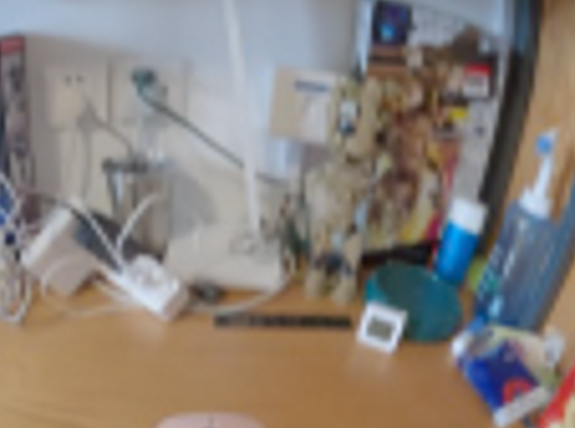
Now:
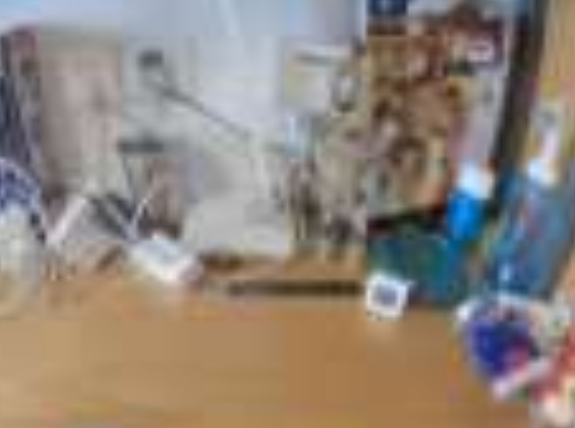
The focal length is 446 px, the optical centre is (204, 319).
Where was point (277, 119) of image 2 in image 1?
[268, 149]
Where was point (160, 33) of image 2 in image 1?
[156, 52]
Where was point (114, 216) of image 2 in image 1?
[98, 235]
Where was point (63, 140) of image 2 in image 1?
[45, 157]
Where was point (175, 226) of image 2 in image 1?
[160, 252]
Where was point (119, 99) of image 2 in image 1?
[108, 117]
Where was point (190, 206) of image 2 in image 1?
[175, 233]
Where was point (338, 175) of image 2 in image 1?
[332, 205]
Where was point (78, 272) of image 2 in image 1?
[54, 295]
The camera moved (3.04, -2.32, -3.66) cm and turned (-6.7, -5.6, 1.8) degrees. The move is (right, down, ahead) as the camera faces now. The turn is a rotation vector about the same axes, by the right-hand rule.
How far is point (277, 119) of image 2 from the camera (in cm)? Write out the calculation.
In image 1: (268, 149)
Lens distortion: too large to triangulate
Depth: about 55.0 cm
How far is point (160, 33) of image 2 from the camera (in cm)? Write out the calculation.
In image 1: (156, 52)
Lens distortion: too large to triangulate
Depth: about 48.0 cm
